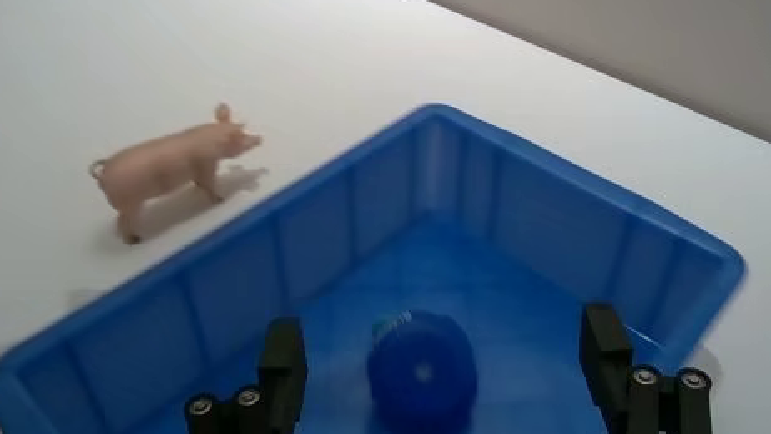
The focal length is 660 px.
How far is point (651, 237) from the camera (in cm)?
29.5
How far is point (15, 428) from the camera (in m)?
0.201
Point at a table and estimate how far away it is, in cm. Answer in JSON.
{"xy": [42, 47], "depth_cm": 53.2}
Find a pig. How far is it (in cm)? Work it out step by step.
Pixel: (172, 169)
Endpoints: (111, 204), (258, 135)
Span in pixels = √((258 - 111)² + (204 - 135)²) = 162 px
Actual span ≈ 9.2 cm
Depth = focal length × actual span / span in pixels = 660 × 9.2 / 162 = 37.5 cm
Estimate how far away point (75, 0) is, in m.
0.595
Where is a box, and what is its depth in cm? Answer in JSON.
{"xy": [226, 279], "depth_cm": 28.0}
